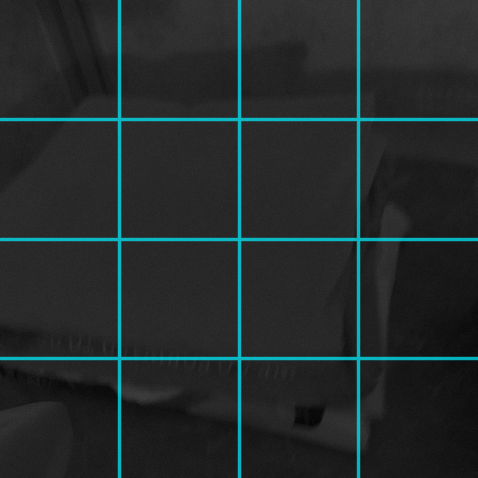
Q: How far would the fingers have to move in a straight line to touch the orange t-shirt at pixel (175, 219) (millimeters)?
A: ~168 millimeters
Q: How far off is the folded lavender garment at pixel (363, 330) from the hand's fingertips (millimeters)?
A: ~147 millimeters
